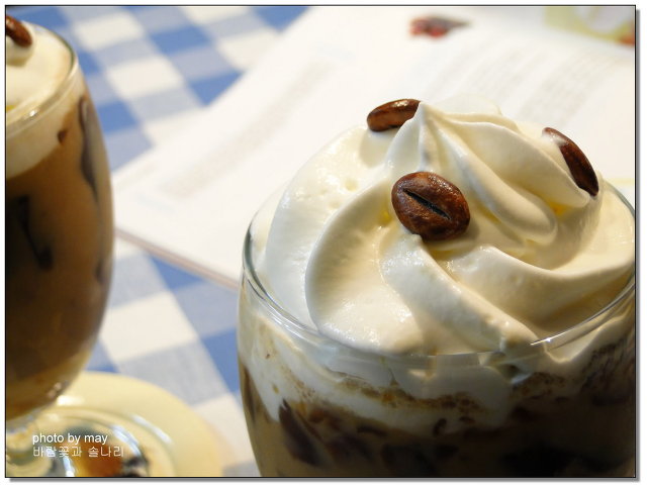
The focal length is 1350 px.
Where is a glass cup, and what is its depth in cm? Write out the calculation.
Pixel: (54, 257)
Edge pixels: (32, 475), (69, 47)
Size in the image = √((69 − 32)² + (475 − 47)²) = 430 px
Physical size ≈ 9.7 cm
Depth = focal length × physical size / size in the image = 1350 × 9.7 / 430 = 30.5 cm
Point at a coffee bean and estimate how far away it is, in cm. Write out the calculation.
Pixel: (430, 206)
Edge pixels: (393, 185), (466, 228)
Size in the image = √((466 − 393)² + (228 − 185)²) = 85 px
Physical size ≈ 1.4 cm
Depth = focal length × physical size / size in the image = 1350 × 1.4 / 85 = 22.2 cm
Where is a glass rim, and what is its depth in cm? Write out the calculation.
Pixel: (424, 360)
Edge pixels: (269, 311), (627, 296)
Size in the image = √((627 − 269)² + (311 − 296)²) = 358 px
Physical size ≈ 6.1 cm
Depth = focal length × physical size / size in the image = 1350 × 6.1 / 358 = 23.0 cm
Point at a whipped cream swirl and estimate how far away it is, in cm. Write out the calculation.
Pixel: (456, 278)
Edge pixels: (256, 241), (632, 235)
Size in the image = √((632 − 256)² + (241 − 235)²) = 376 px
Physical size ≈ 6.5 cm
Depth = focal length × physical size / size in the image = 1350 × 6.5 / 376 = 23.3 cm
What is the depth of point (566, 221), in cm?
23.7
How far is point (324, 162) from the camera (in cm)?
24.7
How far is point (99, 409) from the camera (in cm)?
36.7
